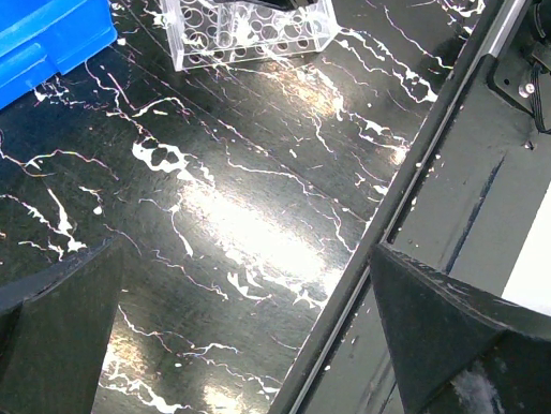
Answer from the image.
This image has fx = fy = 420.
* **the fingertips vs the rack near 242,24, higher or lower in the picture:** Lower
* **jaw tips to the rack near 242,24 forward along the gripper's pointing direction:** 262 millimeters
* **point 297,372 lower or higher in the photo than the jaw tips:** Lower
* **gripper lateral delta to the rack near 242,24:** Left 10 millimeters
